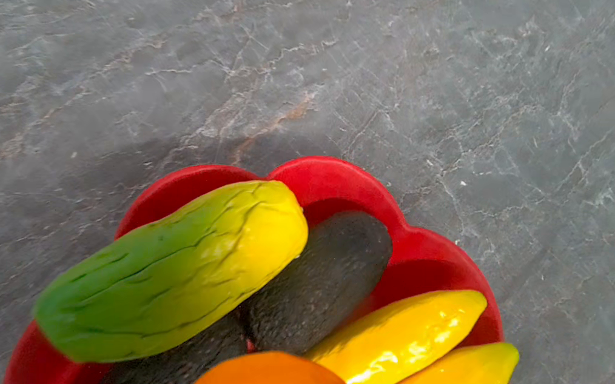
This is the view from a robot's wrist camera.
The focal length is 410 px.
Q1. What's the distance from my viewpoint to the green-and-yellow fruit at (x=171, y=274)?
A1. Approximately 160mm.

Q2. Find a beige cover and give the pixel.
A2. I can't find the beige cover in this picture.

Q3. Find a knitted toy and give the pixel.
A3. I don't see any knitted toy in this image.

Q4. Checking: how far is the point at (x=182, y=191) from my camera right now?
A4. It's roughly 203mm from the lens.

